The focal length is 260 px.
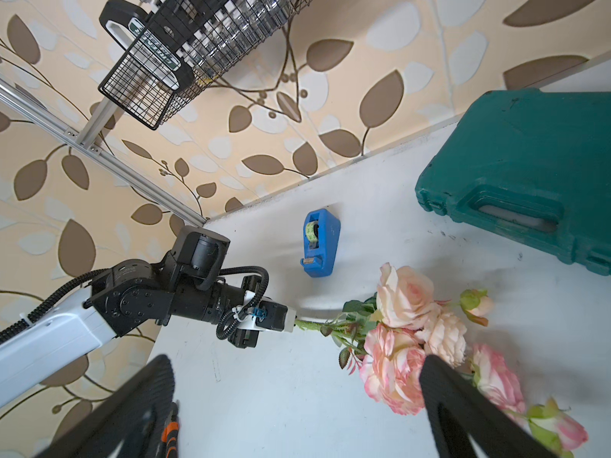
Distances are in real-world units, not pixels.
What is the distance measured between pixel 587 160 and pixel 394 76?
0.297 meters

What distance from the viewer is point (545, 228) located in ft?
0.983

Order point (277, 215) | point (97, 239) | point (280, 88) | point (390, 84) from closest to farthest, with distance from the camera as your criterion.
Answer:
point (390, 84), point (280, 88), point (277, 215), point (97, 239)

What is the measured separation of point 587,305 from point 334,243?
32.3 cm

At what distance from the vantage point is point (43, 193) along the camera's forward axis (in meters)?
0.672

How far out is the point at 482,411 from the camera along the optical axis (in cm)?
7.1

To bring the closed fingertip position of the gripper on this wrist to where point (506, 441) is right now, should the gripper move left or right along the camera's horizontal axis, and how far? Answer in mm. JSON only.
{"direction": "right", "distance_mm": 50}

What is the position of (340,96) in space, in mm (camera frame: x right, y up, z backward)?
(69, 244, -505)

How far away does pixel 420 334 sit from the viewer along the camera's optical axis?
259 mm

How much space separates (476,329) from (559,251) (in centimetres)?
11.4

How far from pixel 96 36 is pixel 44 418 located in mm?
834

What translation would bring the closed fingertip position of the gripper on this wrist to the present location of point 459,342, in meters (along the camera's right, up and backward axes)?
(0.146, -0.049, -0.151)

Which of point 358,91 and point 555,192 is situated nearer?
point 555,192

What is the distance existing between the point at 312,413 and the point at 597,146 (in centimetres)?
45.2

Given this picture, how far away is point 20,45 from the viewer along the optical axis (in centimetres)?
54.0

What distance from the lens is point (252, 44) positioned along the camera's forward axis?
0.305 meters

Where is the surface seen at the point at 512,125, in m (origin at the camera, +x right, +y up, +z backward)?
(0.266, 0.125, -0.341)

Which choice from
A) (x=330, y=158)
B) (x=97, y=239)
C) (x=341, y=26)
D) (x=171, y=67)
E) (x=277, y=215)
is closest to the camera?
(x=171, y=67)

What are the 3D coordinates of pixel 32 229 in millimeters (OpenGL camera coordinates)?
(-720, 0, -643)

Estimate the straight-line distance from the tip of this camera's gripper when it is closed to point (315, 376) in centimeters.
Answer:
34.7

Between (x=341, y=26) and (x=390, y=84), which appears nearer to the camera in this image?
(x=341, y=26)

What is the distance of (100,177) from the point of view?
0.784 metres

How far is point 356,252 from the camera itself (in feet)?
1.534

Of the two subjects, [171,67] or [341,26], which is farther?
[341,26]

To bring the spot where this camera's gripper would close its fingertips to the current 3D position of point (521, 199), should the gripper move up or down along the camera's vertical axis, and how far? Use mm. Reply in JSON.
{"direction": "up", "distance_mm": 82}

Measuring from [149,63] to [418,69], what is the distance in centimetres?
43.9

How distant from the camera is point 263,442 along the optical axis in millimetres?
401
